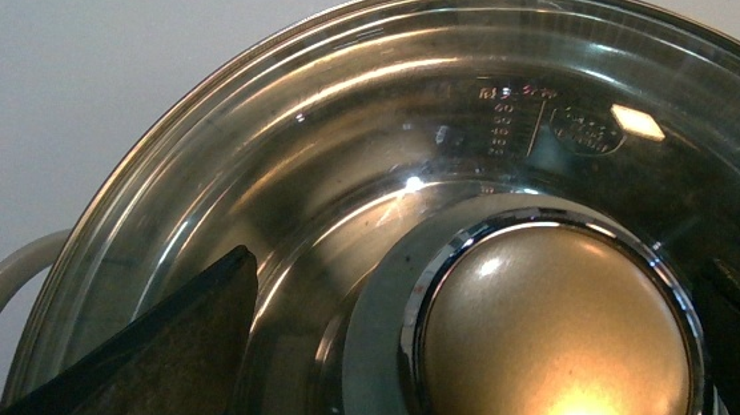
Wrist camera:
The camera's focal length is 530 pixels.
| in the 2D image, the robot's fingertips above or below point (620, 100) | below |
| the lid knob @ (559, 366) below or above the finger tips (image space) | below |
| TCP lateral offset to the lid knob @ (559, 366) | right: 1.0 cm |
